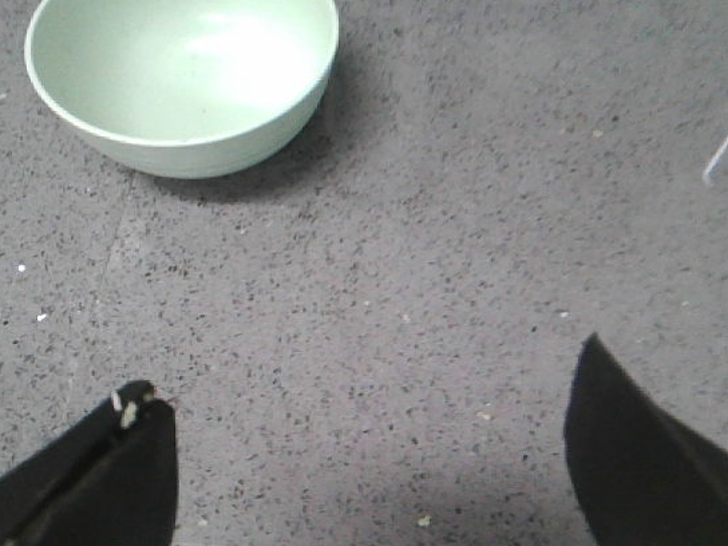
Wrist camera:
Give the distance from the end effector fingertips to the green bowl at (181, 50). 11.2 inches
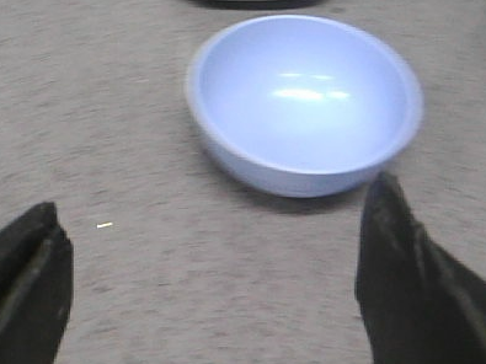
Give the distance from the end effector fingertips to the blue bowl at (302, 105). 11.6 inches
